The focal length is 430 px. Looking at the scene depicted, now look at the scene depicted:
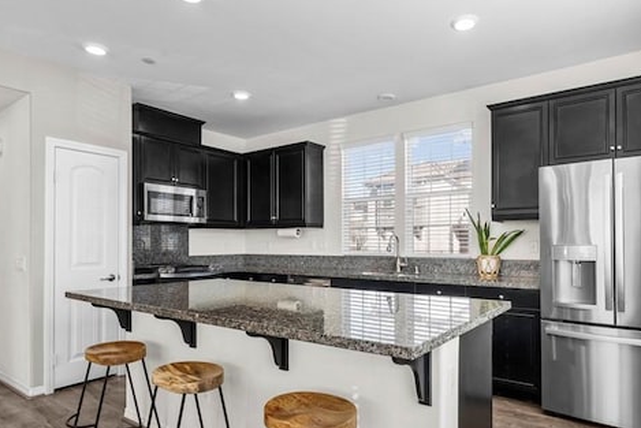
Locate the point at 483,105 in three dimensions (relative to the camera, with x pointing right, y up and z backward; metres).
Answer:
(1.55, 1.02, -4.03)

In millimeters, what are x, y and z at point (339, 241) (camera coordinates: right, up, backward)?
(238, -333, -5108)

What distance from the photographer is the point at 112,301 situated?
7.26ft

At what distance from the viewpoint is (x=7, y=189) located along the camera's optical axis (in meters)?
3.94

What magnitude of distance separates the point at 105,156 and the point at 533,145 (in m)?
3.67

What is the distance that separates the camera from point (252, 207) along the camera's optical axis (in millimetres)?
5625

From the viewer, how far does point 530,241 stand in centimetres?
365

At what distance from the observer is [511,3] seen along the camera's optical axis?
2618 millimetres

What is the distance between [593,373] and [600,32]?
2.35 m

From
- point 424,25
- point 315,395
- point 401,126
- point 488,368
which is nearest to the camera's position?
point 315,395

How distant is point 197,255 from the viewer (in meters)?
5.61

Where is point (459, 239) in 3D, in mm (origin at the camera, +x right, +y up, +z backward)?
(1380, -260, -4134)

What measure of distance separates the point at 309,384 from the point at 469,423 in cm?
73

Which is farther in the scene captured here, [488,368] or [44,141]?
[44,141]

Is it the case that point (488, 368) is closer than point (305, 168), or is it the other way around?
point (488, 368)

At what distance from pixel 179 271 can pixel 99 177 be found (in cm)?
126

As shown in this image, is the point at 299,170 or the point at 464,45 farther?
the point at 299,170

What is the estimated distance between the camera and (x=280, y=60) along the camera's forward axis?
3613 mm

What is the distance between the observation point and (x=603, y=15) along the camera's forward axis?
271cm

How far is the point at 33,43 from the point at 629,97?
430 cm

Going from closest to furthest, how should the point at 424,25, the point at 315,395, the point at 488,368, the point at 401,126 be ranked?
the point at 315,395, the point at 488,368, the point at 424,25, the point at 401,126

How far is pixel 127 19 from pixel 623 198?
3452 millimetres

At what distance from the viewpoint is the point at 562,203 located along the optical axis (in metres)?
2.90
